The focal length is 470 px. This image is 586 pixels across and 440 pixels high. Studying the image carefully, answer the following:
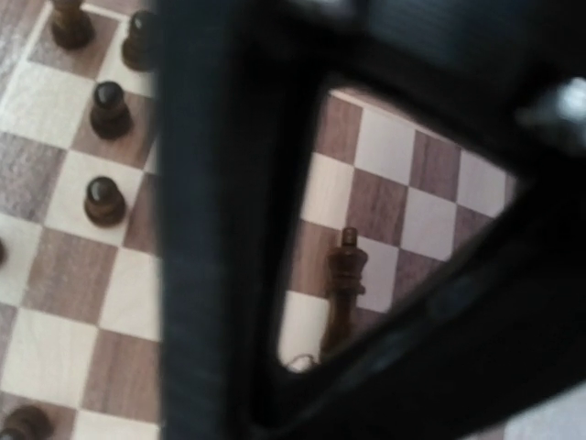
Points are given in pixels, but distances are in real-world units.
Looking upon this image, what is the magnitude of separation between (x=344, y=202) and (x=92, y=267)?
10.8 centimetres

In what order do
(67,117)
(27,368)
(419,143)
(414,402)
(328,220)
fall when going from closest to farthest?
1. (414,402)
2. (27,368)
3. (67,117)
4. (328,220)
5. (419,143)

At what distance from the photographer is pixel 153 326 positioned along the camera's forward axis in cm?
16.7

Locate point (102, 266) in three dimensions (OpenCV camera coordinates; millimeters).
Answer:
(-69, 17, 165)

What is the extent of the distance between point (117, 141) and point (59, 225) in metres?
0.04

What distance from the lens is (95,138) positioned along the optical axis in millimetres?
173

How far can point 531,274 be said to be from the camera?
40 mm

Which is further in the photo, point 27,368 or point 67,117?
point 67,117

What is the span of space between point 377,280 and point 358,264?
0.070 feet

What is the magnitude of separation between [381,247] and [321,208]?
33mm

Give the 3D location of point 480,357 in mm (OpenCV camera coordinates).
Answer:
(17, 13, 40)

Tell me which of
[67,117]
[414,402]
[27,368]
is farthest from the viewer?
[67,117]

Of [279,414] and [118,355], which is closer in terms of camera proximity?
[279,414]

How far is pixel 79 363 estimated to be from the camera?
156 millimetres

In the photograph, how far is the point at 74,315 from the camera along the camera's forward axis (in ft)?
0.52

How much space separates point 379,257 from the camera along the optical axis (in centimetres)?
20.6

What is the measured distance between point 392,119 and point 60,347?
176 mm

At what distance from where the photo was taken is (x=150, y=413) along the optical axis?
6.34 inches

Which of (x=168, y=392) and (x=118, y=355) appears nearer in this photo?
(x=168, y=392)

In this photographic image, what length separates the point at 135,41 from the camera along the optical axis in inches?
6.58

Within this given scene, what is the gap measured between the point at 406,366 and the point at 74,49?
18.4cm

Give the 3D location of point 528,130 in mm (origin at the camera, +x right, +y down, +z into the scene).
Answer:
(20, -7, 35)

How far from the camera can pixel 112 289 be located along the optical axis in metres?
0.17
